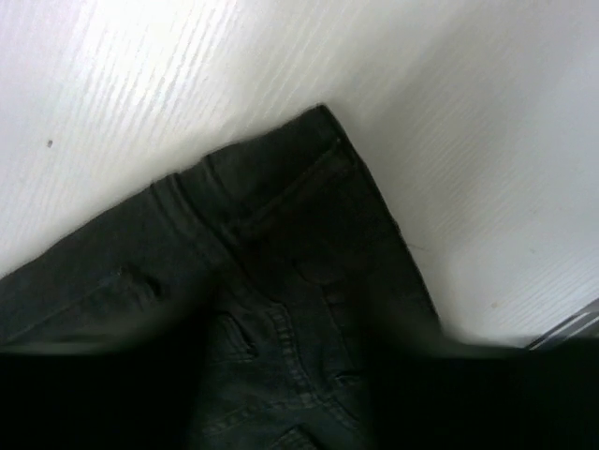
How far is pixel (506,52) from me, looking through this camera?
148 mm
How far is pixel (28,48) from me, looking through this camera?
150 mm
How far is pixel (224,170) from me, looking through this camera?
169 mm
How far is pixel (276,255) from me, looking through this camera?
189 mm
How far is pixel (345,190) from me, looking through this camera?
173 mm
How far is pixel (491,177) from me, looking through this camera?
177 mm
